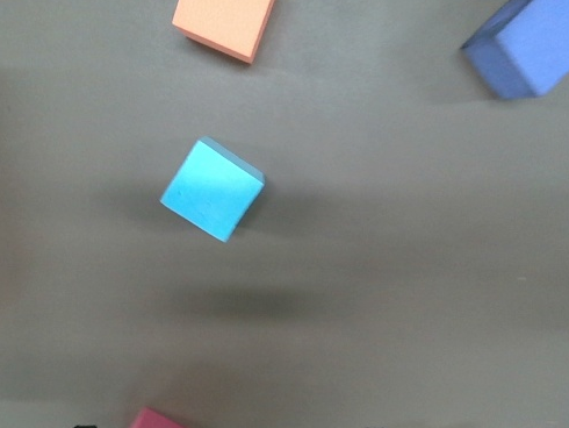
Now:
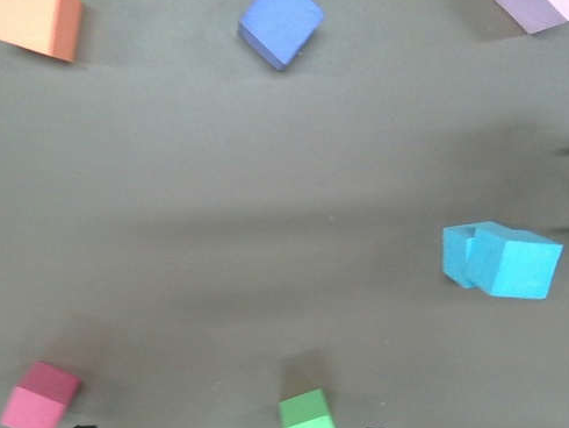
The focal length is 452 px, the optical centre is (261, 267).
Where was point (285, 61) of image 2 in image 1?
[540, 91]
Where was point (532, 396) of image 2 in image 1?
out of view
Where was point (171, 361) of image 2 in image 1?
[299, 421]
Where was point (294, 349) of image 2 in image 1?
[443, 421]
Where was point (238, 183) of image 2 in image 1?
[421, 227]
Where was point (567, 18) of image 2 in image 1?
out of view
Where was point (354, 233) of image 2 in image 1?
[543, 297]
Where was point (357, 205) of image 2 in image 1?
[554, 265]
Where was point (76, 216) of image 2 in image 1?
[221, 248]
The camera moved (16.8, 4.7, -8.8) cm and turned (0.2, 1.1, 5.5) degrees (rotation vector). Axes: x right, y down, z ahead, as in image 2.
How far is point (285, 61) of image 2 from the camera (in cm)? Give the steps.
In image 1: (540, 91)
Lens distortion: small
With the camera's turn undone = (540, 91) rotated by (-0.2, -1.1, -5.5) degrees = (510, 70)
Shift in x = 510 − 285 = 225 px
Pixels from centre = 510 − 261 = 249 px
Depth = (focal length × move right − pixels from centre × move ahead) ÷ shift = (452 × 16.8 − 249 × (-8.8)) ÷ 225 = (7593.6 − (-2191.2)) ÷ 225 = 9784.8 ÷ 225 = 43.5 cm
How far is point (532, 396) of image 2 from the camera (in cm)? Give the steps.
In image 1: out of view, so can't triangulate
Estimated depth ≈ 64.4 cm
